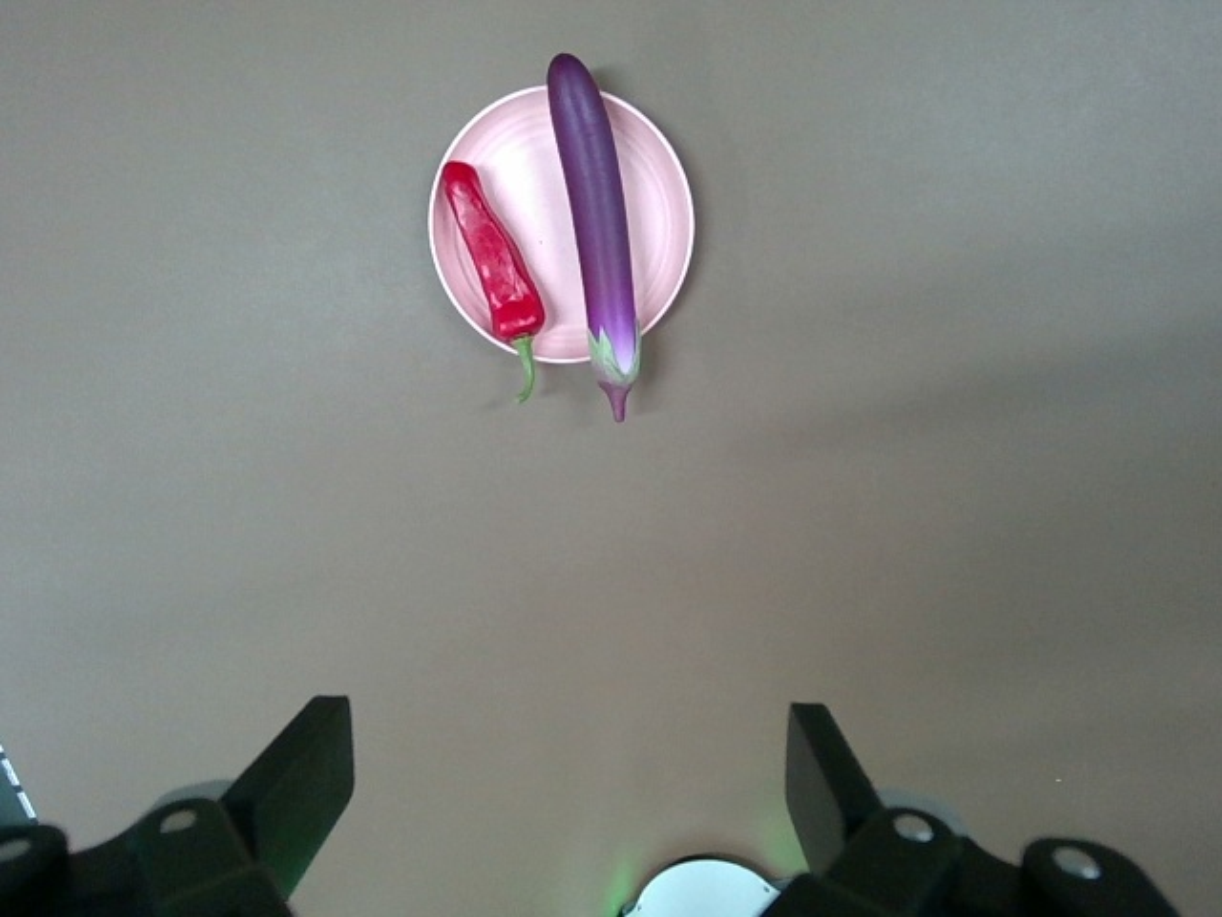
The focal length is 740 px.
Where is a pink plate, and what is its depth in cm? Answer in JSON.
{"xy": [506, 142], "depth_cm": 55.2}
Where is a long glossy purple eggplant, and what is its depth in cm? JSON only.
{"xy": [575, 100], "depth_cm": 48.8}
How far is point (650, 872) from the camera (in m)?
0.720
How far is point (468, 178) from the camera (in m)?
0.532
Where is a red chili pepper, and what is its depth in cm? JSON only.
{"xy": [516, 304], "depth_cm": 54.8}
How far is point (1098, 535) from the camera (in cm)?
61.0
